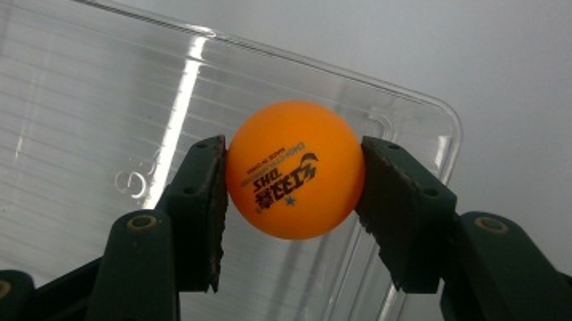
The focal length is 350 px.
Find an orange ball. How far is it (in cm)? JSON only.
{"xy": [294, 163], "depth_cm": 7.7}
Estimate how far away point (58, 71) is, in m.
0.202
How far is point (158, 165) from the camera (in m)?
0.199
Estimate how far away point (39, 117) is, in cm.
20.6
